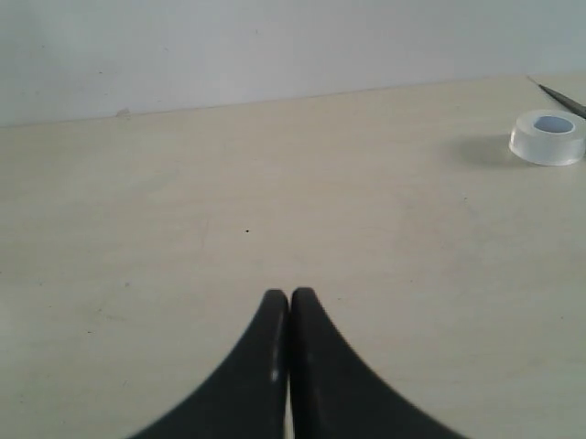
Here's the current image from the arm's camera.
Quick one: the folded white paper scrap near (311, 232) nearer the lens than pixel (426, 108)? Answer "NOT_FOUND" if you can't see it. NOT_FOUND
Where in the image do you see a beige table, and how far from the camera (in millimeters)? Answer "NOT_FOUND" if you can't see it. (275, 183), 508 mm
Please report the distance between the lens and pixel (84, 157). 601 mm
